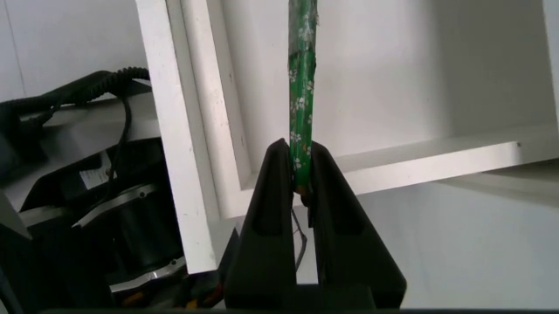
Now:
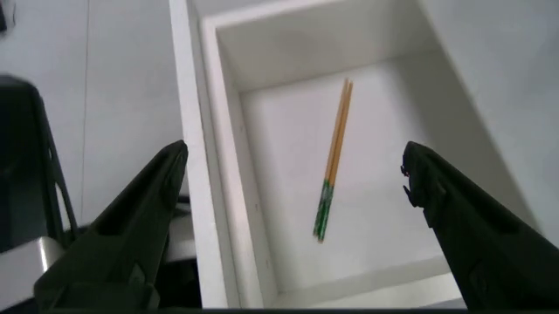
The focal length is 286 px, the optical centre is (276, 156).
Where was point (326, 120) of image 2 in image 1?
out of view
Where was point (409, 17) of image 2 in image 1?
out of view
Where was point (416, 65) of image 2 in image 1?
out of view
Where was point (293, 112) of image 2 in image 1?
out of view
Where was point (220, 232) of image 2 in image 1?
[189, 102]
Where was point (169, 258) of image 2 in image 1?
[136, 137]
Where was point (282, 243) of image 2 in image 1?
[258, 124]
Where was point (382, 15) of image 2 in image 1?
out of view
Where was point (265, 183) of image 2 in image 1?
[241, 56]
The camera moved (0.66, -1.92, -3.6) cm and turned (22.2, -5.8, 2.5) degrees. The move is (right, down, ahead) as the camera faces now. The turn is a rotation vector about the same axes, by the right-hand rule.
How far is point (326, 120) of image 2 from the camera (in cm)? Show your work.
Same point in image 1: out of view, so can't triangulate
Depth by eye ≈ 41.4 cm
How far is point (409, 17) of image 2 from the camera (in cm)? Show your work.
Same point in image 1: out of view, so can't triangulate
Depth by eye ≈ 35.6 cm
